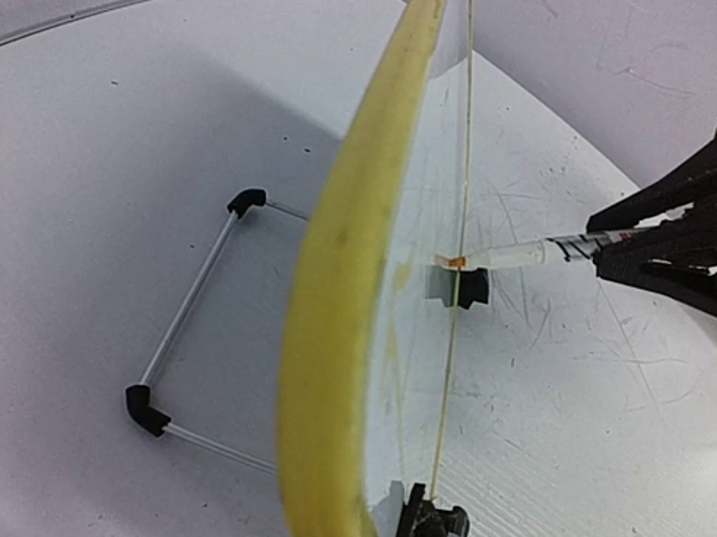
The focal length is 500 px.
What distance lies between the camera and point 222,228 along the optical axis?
0.967 feet

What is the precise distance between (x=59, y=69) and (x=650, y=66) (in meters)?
0.669

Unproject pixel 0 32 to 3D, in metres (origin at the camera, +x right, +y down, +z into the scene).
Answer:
(-0.319, -0.206, 0.327)

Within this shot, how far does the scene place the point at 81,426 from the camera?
0.197 metres

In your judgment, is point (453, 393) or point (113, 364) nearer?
point (113, 364)

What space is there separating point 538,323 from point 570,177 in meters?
0.243

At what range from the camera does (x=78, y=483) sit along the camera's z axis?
0.182 metres

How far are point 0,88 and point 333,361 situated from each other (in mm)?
376

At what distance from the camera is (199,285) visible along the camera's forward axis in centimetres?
26.6

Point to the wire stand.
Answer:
(183, 313)

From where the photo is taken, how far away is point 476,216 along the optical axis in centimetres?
40.2

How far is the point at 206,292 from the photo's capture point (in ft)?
0.873

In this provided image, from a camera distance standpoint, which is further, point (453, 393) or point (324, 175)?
point (324, 175)

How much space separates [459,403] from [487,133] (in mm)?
315

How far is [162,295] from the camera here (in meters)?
0.254

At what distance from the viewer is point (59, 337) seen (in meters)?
0.216

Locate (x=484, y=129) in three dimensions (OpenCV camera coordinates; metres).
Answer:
(0.132, -0.148, 0.500)

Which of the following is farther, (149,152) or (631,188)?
(631,188)
